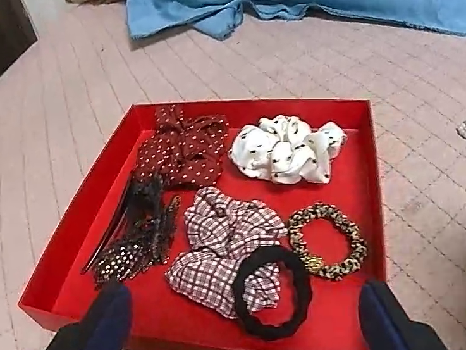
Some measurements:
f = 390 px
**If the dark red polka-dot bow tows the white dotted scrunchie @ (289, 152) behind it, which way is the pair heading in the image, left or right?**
left

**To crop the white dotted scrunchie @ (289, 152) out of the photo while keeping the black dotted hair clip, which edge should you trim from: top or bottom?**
top

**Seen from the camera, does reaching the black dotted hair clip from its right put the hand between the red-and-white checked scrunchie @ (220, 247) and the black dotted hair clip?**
yes

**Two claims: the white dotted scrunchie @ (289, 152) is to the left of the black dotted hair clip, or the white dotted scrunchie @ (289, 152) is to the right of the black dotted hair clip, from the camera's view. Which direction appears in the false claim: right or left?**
left

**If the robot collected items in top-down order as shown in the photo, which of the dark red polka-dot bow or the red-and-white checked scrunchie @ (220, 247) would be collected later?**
the red-and-white checked scrunchie

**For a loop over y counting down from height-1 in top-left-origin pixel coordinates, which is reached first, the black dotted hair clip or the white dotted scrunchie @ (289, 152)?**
the black dotted hair clip

